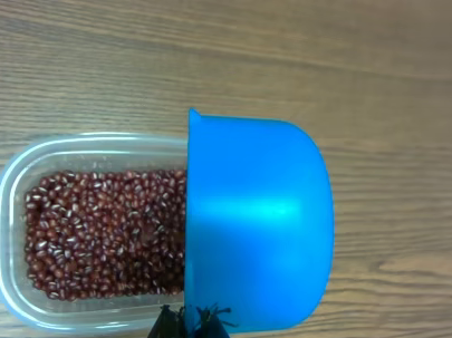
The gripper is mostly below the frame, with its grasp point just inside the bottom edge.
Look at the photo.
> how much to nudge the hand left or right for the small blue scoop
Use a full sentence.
The side offset from the fingertips to the small blue scoop works out to 18 millimeters right.
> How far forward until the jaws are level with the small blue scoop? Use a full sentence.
Along the gripper's pointing direction, the small blue scoop lies ahead of the fingertips by 26 millimeters.
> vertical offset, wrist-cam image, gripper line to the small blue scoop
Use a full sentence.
In the tool frame, the up-or-down offset from the tool line to the small blue scoop is 27 millimeters up.
